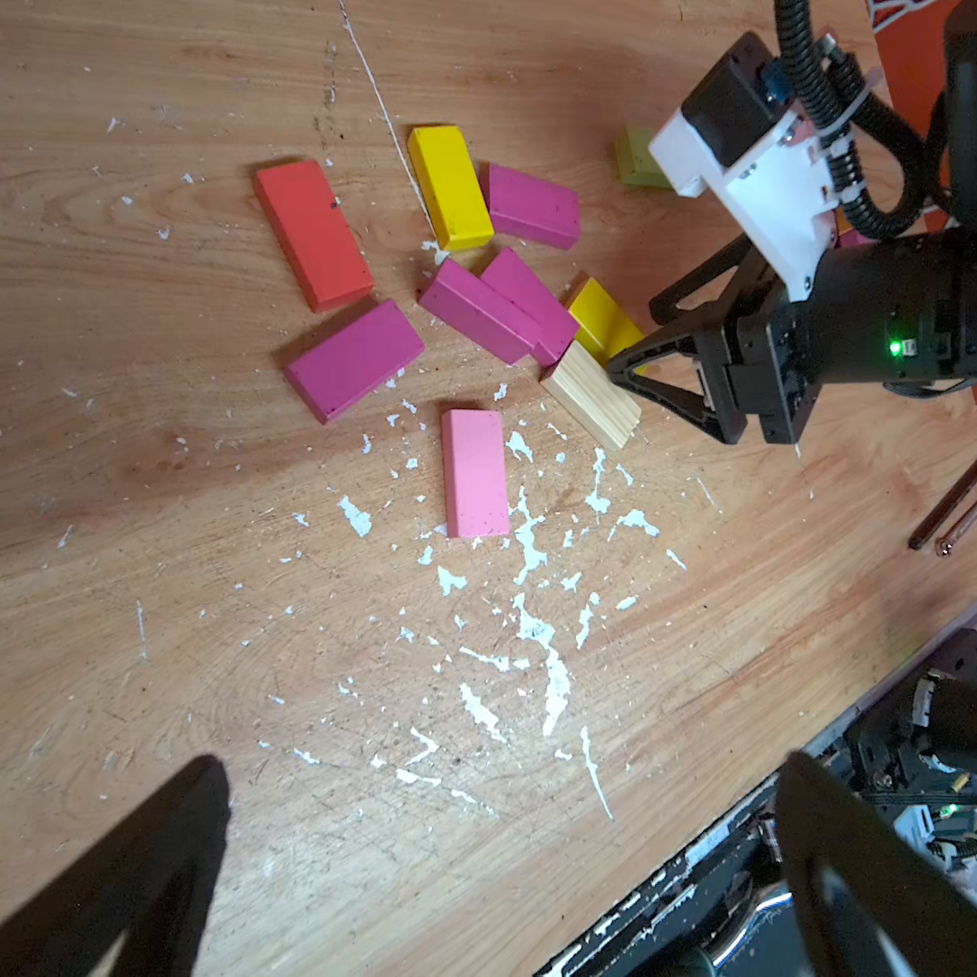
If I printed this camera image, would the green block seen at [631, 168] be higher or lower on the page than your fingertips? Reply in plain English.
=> The green block seen at [631, 168] is higher in the camera image.
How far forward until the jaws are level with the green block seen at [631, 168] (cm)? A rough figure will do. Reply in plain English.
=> The remaining forward travel before the fingers are even with the green block seen at [631, 168] is 34 cm.
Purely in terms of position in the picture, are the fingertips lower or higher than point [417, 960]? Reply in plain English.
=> The fingertips are higher in the picture.
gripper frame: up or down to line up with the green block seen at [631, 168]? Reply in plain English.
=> In the gripper's frame, the vertical direction toward the green block seen at [631, 168] is up.
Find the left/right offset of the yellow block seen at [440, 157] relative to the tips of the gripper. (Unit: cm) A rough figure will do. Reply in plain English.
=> To be in line with the yellow block seen at [440, 157], the fingertips should slide 3 cm left.
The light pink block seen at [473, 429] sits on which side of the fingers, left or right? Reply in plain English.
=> The light pink block seen at [473, 429] lies to the gripper's left.
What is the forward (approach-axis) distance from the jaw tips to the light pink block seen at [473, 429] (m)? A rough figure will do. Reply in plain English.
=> Counting only the direction the gripper points, the light pink block seen at [473, 429] is ahead of the jaw tips by 0.19 m.
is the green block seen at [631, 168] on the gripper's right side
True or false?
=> True.
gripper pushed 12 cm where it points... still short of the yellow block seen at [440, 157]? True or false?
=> True.
